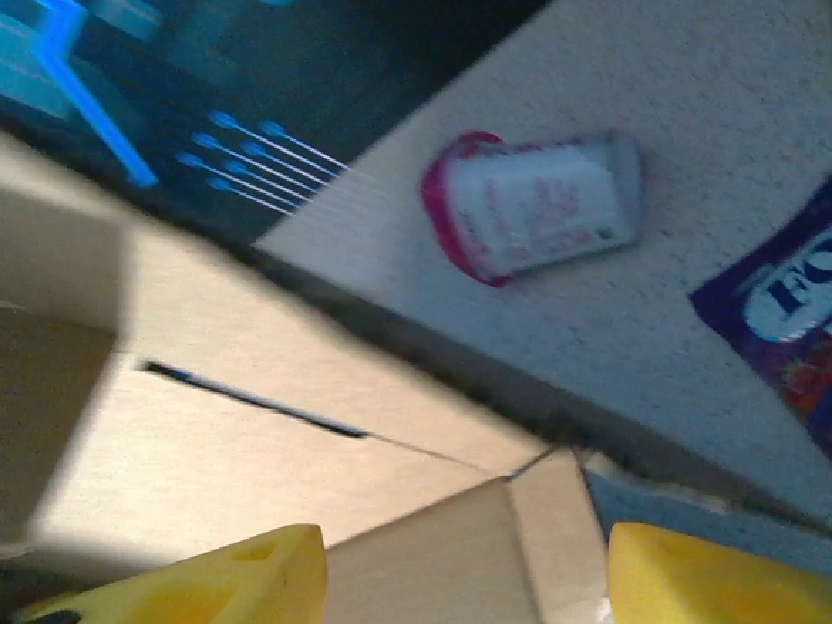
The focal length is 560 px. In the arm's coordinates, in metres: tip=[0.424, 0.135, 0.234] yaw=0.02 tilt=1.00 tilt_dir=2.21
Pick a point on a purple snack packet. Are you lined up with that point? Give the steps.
Purple snack packet: at (814, 306)
Spot straight below the gripper: (798, 526)
Gap right in the image ≈ 0.028 m
Gap up in the image ≈ 0.090 m
Image right, in the arm's axes = (cos(yaw), sin(yaw)) = (cos(0.02), sin(0.02)) = (1.000, 0.020)
Image up, in the arm's axes = (-sin(yaw), cos(yaw)) = (-0.020, 1.000)
Move = gap right × image right + gap up × image up = 0.028 × (1.000, 0.020) + 0.090 × (-0.020, 1.000) = (0.026, 0.091) m
Target = tip + move = (0.424, 0.135) + (0.026, 0.091) = (0.450, 0.226) m
Length of the move = √(0.026² + 0.091²) = 0.095 m
Lined up (within 0.02 m)? 0.095 ≥ 0.02, so no
